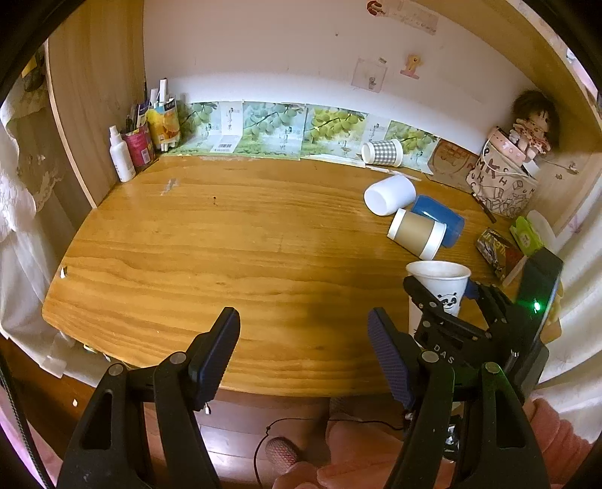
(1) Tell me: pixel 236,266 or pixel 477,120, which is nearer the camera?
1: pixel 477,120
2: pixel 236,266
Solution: 2
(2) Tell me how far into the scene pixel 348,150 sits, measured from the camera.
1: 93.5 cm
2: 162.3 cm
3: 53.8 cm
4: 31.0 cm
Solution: 3
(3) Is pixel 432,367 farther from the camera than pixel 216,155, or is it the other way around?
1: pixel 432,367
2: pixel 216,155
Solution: 2
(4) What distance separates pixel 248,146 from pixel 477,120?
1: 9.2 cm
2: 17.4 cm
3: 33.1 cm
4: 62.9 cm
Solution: 4
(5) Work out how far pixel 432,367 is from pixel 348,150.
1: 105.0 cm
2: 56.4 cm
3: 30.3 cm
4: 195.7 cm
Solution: 2
